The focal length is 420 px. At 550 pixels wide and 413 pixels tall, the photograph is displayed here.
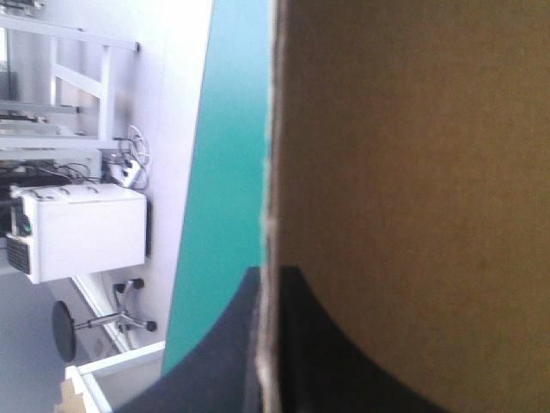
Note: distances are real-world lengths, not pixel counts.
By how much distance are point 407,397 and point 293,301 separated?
3.6 cm

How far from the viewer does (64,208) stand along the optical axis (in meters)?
1.859

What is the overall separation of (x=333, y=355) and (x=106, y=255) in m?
2.127

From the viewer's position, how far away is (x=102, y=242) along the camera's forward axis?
199.5cm

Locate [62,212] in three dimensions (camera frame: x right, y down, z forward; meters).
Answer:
(-0.908, 0.120, 1.859)

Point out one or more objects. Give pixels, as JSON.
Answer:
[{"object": "box", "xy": [412, 172]}]

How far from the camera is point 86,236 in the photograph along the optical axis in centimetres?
194.5

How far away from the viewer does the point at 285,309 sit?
0.092 m

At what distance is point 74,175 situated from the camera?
7.036 feet

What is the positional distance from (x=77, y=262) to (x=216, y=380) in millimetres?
2105

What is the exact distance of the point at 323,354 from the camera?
75 millimetres

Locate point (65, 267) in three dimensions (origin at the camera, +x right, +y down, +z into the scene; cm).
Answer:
(-92.5, 36.7, 192.6)

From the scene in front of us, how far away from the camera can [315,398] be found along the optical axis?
6.1 centimetres

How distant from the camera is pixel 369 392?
0.205 feet
